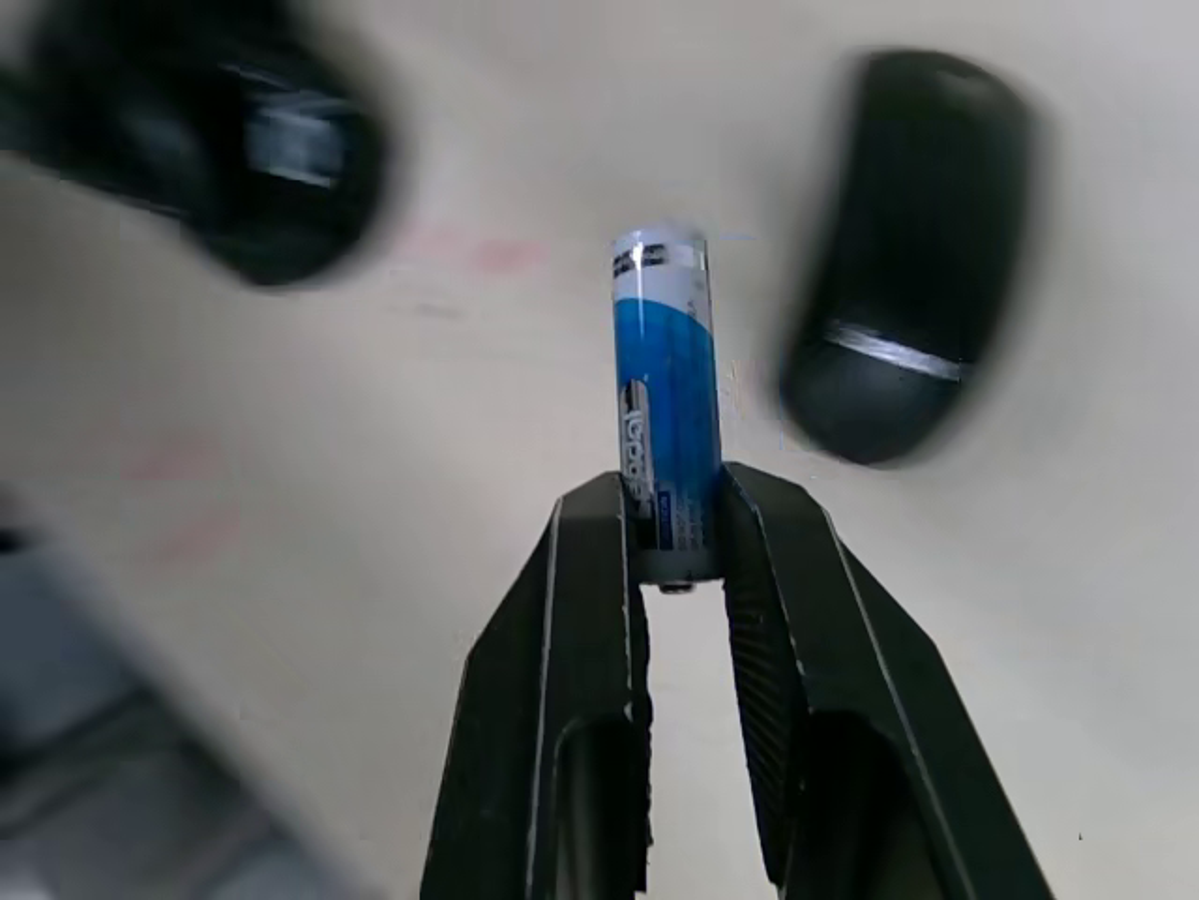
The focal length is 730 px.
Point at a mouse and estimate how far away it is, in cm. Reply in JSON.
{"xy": [909, 285], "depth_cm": 17.4}
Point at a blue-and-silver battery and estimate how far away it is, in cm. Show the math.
Pixel: (660, 263)
Opposite edges: (658, 228), (678, 587)
Apparent size = √((678 - 658)² + (587 - 228)²) = 360 px
Real size ≈ 4.6 cm
Depth = focal length × real size / apparent size = 730 × 4.6 / 360 = 9.3 cm
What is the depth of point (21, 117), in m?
0.170
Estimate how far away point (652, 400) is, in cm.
9.2
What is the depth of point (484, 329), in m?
0.192
